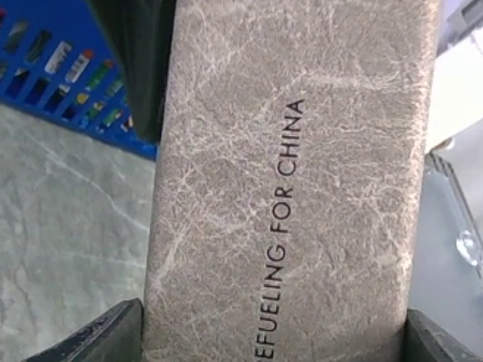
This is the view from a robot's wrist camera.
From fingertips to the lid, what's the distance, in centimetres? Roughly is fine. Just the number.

3

